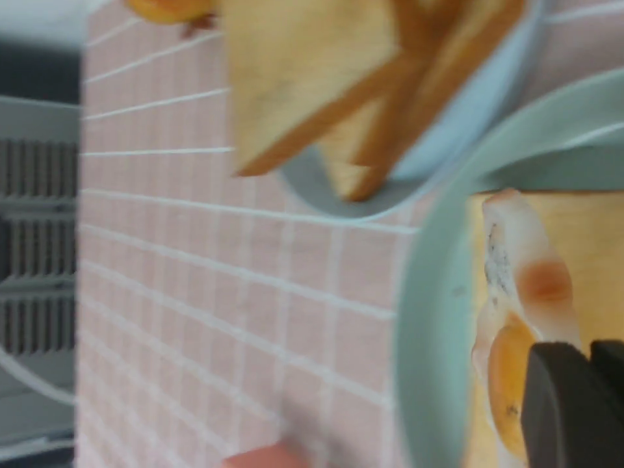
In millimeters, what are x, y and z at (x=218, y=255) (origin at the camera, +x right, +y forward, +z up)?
(-65, 414, -15)

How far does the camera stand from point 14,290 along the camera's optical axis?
0.892m

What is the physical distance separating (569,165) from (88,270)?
0.588 meters

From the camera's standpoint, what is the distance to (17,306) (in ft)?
2.939

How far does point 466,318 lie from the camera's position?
230 millimetres

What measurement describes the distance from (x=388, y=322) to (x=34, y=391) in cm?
81.4

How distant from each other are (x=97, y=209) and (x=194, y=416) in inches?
11.58

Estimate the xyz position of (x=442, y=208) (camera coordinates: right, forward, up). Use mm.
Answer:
(50, 223, 10)

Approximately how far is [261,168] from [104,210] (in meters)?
0.396

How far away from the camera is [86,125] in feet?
2.233

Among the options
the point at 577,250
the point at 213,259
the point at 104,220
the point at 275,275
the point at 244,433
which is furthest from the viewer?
the point at 104,220

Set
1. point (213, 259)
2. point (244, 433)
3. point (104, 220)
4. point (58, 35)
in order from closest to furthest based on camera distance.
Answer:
1. point (244, 433)
2. point (213, 259)
3. point (104, 220)
4. point (58, 35)

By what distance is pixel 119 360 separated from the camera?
589 millimetres

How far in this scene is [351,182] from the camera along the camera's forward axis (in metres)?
0.265

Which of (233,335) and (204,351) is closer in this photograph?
(233,335)

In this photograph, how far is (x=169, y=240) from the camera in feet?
1.593

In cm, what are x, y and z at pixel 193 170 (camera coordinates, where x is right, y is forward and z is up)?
(-8.9, 45.1, 4.8)

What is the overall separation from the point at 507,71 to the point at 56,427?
94.2 centimetres

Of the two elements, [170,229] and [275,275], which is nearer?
[275,275]

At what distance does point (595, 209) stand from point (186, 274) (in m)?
0.342

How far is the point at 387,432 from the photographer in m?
0.270

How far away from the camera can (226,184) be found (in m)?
0.406

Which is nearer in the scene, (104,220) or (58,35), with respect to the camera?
(104,220)
